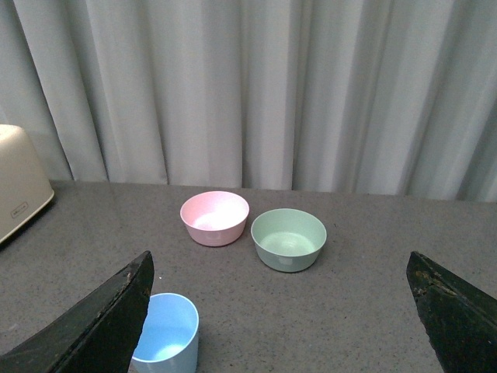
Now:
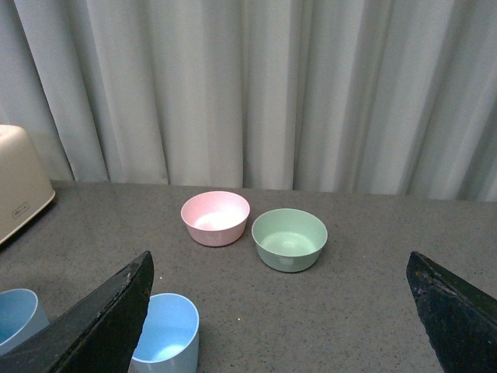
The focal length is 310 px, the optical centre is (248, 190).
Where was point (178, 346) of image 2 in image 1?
[177, 345]
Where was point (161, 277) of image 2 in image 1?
[160, 277]
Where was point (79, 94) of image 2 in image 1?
[78, 94]
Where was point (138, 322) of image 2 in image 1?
on the gripper
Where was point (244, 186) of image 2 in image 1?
[243, 186]
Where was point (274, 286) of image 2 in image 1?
[273, 286]
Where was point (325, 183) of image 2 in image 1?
[324, 183]
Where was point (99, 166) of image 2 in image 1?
[98, 166]
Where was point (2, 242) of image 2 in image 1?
[2, 241]
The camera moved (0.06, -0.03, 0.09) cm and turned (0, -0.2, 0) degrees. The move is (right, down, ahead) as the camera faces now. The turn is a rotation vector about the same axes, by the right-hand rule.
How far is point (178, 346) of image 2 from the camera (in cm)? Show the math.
Same point in image 1: (177, 345)
Lens distortion: small
Without the rotation = (177, 345) rotated by (0, 0.2, 0) degrees = (178, 345)
Parallax in y = 345 − 346 = -1 px, too small to triangulate
Depth by eye ≈ 36.1 cm
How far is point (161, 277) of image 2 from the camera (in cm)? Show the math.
Same point in image 1: (160, 277)
Lens distortion: small
Without the rotation = (160, 277) rotated by (0, 0.2, 0) degrees = (161, 277)
Parallax in x = 161 − 161 = 0 px, too small to triangulate
Depth by eye ≈ 46.5 cm
